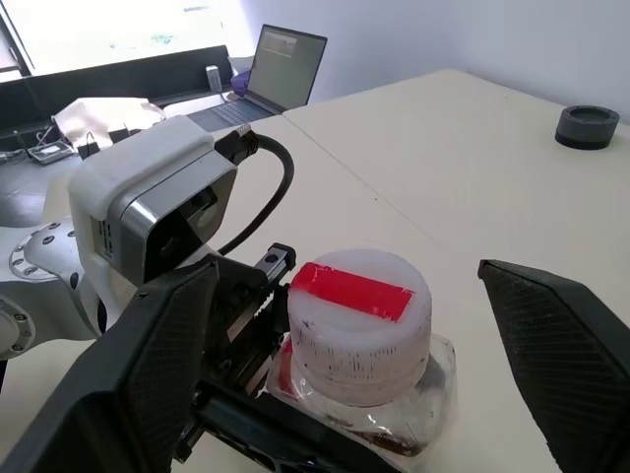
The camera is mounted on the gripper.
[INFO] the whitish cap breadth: 3.7 cm.
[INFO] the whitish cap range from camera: 10.0 cm.
